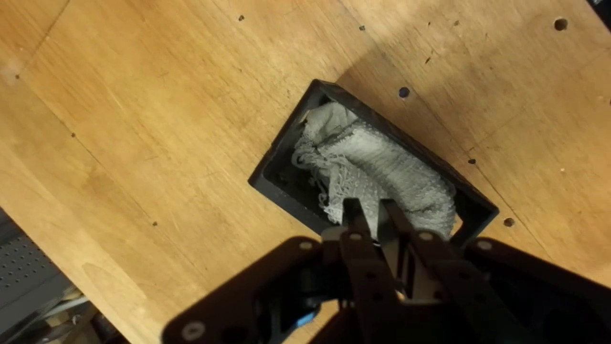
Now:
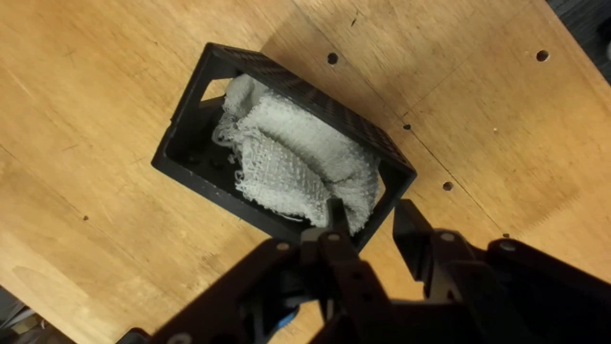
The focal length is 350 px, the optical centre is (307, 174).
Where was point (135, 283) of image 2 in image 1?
[191, 289]
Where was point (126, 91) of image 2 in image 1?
[208, 111]
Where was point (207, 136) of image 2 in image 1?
[288, 159]
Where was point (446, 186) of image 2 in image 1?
[506, 222]
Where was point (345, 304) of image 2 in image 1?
on the gripper
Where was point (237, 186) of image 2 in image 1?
[326, 209]
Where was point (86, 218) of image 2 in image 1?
[155, 223]
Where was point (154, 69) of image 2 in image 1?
[235, 93]
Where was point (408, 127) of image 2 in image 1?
[473, 161]
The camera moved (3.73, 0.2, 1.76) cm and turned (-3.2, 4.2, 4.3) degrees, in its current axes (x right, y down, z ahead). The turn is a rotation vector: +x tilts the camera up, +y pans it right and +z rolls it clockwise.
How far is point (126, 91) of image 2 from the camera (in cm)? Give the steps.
Same point in image 1: (208, 111)
Lens distortion: small
Corrected for the turn = (208, 111) rotated by (3.2, -4.2, -4.3) degrees = (173, 98)
Parallax in x = 173 − 126 = 47 px
Pixels from centre = 173 − 307 = -134 px
Depth = (focal length × move right − pixels from centre × move ahead) / parallax = (350 × 3.73 − (-134) × 1.76) / 47 = (1305.5 − (-235.84)) / 47 = 1541.34 / 47 = 32.8 cm
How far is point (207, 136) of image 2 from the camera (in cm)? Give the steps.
Same point in image 1: (288, 159)
Lens distortion: small
Corrected for the turn = (288, 159) rotated by (3.2, -4.2, -4.3) degrees = (260, 142)
Parallax in x = 260 − 207 = 53 px
Pixels from centre = 260 − 307 = -47 px
Depth = (focal length × move right − pixels from centre × move ahead) / parallax = (350 × 3.73 − (-47) × 1.76) / 53 = (1305.5 − (-82.72)) / 53 = 1388.22 / 53 = 26.2 cm
